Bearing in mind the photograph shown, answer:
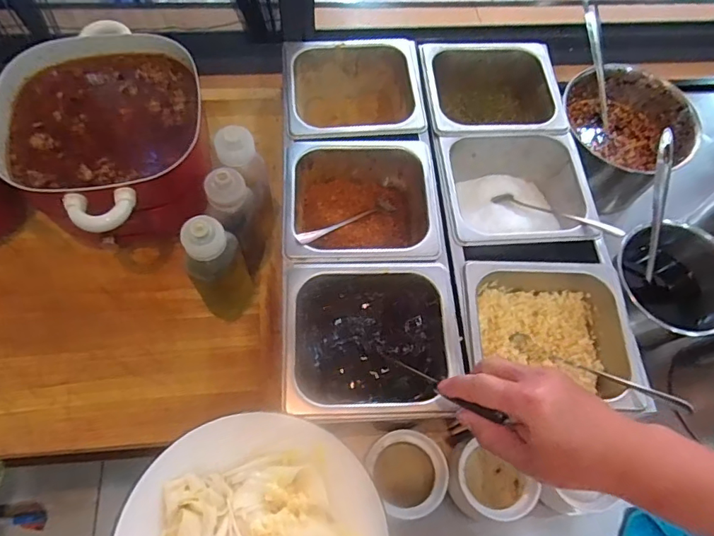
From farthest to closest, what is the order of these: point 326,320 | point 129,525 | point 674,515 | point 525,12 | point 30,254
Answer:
point 525,12
point 30,254
point 326,320
point 129,525
point 674,515

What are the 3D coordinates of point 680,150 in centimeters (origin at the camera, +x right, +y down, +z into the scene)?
(44.0, -16.0, 67.6)

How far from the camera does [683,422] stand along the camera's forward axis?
597 millimetres

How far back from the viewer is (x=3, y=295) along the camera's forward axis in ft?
2.045

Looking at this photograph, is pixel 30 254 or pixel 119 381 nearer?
pixel 119 381

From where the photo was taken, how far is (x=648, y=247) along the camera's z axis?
2.015ft

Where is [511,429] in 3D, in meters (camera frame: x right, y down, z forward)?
(0.116, 0.121, 0.373)

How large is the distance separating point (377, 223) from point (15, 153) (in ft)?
1.403

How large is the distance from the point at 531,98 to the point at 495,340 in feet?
1.185

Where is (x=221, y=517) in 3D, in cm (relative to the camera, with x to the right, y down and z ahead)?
(-10.5, 19.3, 38.4)

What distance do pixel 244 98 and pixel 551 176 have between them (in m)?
0.446

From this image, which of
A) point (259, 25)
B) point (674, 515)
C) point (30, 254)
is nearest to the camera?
point (674, 515)

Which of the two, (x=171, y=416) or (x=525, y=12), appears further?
(x=525, y=12)

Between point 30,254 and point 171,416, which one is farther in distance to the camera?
point 30,254

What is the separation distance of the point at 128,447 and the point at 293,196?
1.094ft

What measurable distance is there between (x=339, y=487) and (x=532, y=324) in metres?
0.295

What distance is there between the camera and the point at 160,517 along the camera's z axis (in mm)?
382

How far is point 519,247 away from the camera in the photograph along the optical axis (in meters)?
0.562

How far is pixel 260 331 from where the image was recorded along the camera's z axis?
621mm

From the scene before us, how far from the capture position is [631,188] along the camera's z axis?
2.305ft

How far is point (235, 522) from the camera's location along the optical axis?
383 millimetres

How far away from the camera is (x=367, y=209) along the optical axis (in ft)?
2.094

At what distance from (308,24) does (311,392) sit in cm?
53.4
